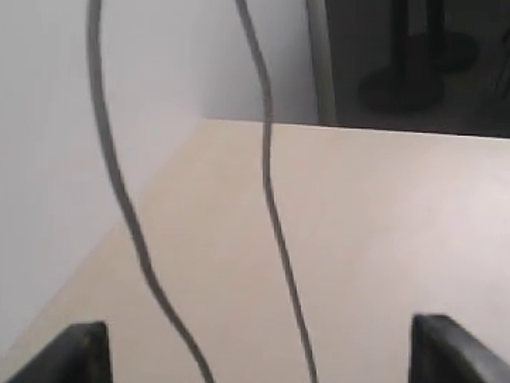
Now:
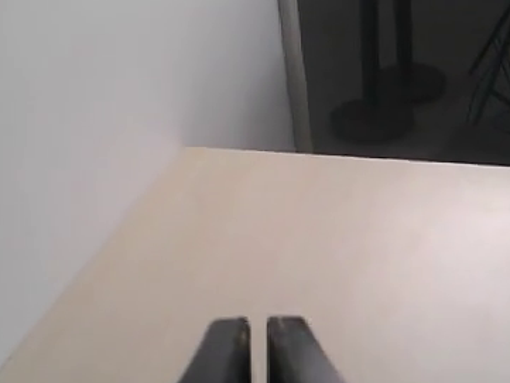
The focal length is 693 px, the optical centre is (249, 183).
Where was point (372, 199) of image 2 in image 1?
[389, 173]
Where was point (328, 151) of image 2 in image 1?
[354, 121]
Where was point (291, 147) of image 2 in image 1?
[314, 118]
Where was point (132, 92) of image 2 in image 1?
[151, 66]
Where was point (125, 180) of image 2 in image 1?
[145, 152]
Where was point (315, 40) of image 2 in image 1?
[344, 7]
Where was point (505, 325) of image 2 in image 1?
out of view
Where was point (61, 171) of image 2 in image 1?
[81, 145]
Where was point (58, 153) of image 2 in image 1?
[78, 127]
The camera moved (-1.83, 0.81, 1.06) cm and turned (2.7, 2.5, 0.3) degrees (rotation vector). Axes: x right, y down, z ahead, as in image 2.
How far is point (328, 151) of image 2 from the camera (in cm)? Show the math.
In image 1: (354, 121)
Lens distortion: small
With the camera's turn undone = (354, 121) rotated by (-2.7, -2.5, -0.3) degrees = (323, 154)
Parallax in x = 323 - 328 = -5 px, too small to triangulate
Depth: about 255.3 cm
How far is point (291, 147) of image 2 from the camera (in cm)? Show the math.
In image 1: (314, 118)
Lens distortion: small
With the camera's turn undone = (314, 118) rotated by (-2.7, -2.5, -0.3) degrees = (283, 151)
Parallax in x = 283 - 291 = -8 px, too small to triangulate
Depth: about 178.2 cm
